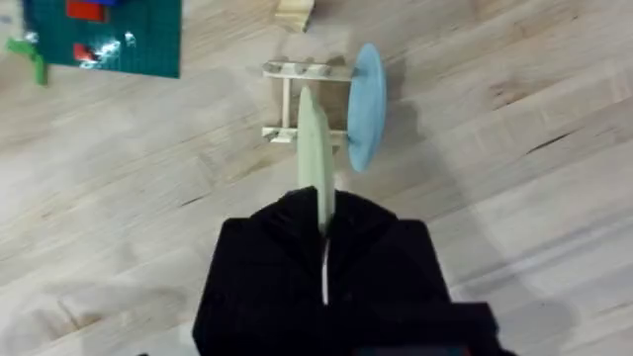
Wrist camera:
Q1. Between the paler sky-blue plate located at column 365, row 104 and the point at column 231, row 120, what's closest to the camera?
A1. the paler sky-blue plate located at column 365, row 104

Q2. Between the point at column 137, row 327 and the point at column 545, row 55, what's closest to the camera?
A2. the point at column 545, row 55

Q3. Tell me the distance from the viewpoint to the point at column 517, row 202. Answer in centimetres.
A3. 41.3 cm

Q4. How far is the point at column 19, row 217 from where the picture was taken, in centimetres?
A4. 42.9 cm

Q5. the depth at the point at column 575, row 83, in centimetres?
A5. 38.6 cm

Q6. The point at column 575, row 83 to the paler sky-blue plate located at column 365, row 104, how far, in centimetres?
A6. 24.4 cm

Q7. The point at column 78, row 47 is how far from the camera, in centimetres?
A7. 38.3 cm

